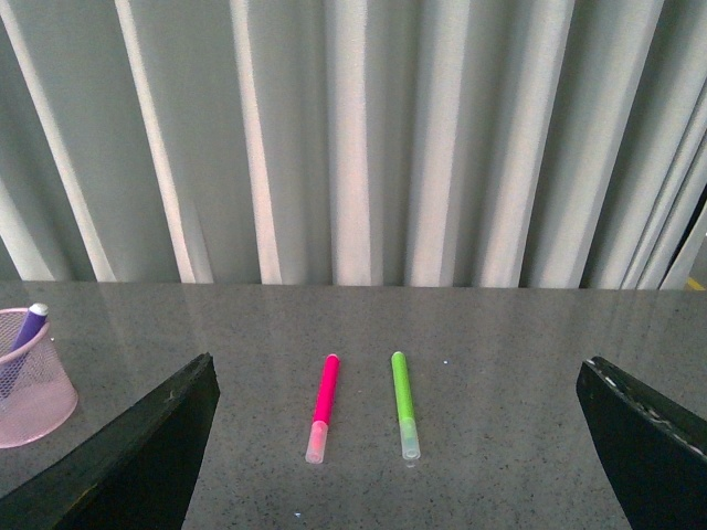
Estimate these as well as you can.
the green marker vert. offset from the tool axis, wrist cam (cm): 26 down
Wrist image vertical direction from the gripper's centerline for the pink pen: down
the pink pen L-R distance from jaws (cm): 4 left
